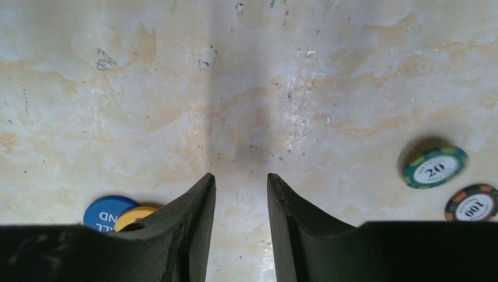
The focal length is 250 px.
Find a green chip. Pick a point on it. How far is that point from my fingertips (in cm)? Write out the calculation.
Where the fingertips would meet: pixel (242, 177), depth ≈ 14.9 cm
Green chip: pixel (441, 163), depth ≈ 17.1 cm
Ahead = object depth - fingertip depth = 17.1 - 14.9 = 2.2 cm
Right of the fingertips ≈ 13.5 cm
Down from the fingertips ≈ -0.7 cm
Total distance = √(ahead² + right² + down²) = √(2.2² + 13.5² + (-0.7)²) = 13.7 cm
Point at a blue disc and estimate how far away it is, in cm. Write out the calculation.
Location: (108, 208)
Opposite edges: (97, 199), (116, 219)
Size in pixels = √((116 - 97)² + (219 - 199)²) = 28 px
Physical size ≈ 2.0 cm
Depth = focal length × physical size / size in pixels = 250 × 2.0 / 28 = 17.9 cm
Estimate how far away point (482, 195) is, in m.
0.188
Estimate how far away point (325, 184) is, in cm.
18.1
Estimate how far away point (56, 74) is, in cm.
14.7
